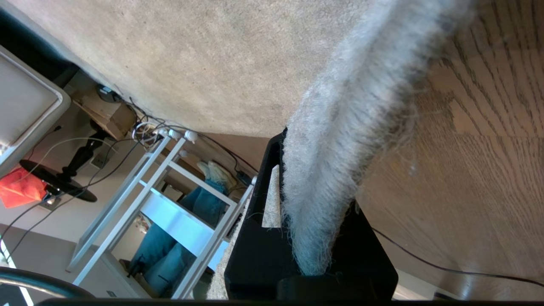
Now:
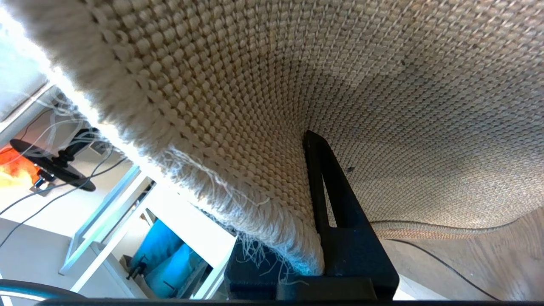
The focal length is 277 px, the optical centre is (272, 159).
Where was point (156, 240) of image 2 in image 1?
[152, 242]
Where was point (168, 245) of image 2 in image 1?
[163, 246]
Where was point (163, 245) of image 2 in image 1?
[159, 245]
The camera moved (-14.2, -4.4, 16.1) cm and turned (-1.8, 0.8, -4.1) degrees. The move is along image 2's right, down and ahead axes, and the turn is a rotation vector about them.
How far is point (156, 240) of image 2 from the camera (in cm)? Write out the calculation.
Match in image 1: (152, 242)
Lens distortion: small
Without the rotation = (152, 242) rotated by (1.8, -0.8, 4.1) degrees = (143, 224)
Disparity in y = 224 - 240 = -16 px
Pixels from centre = 224 - 159 = 65 px
Depth = (focal length * move down - pixels from centre * move ahead) / disparity = (277 * (-4.4) - 65 * 16.1) / (-16) = (-1218.8 - 1046.5) / (-16) = -2265.3 / (-16) = 141.6 cm
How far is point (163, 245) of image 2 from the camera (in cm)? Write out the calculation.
Match in image 1: (159, 245)
Lens distortion: small
Without the rotation = (159, 245) rotated by (1.8, -0.8, 4.1) degrees = (150, 228)
Disparity in y = 228 - 245 = -17 px
Pixels from centre = 228 - 159 = 69 px
Depth = (focal length * move down - pixels from centre * move ahead) / disparity = (277 * (-4.4) - 69 * 16.1) / (-17) = (-1218.8 - 1110.9) / (-17) = -2329.7 / (-17) = 137.0 cm
